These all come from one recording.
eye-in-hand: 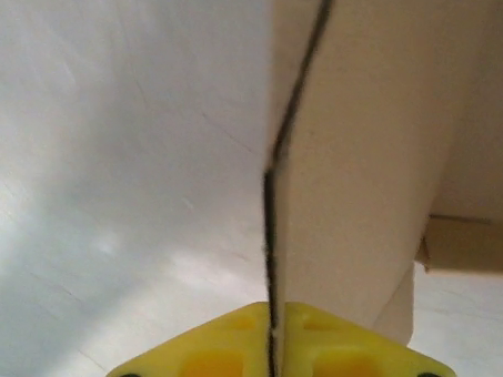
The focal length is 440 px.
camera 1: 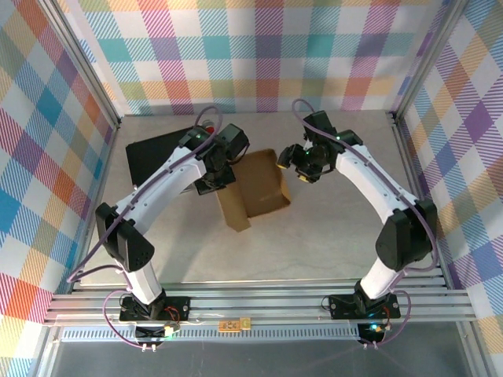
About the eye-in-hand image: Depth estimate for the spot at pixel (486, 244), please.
Around 26.0 cm.
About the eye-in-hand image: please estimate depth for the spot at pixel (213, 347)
Close to 7.3 cm.
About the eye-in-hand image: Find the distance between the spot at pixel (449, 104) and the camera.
It's 24.6 cm away.
